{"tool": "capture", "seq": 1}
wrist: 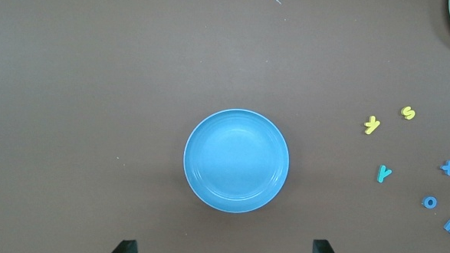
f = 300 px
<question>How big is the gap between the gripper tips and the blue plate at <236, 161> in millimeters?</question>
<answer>410</answer>
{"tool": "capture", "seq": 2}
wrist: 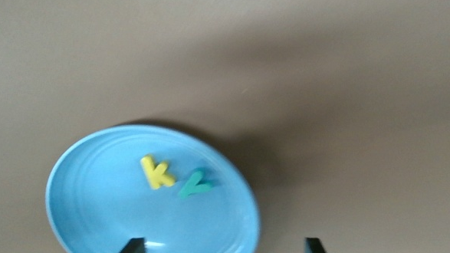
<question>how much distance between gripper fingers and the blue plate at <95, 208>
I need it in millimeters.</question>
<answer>186</answer>
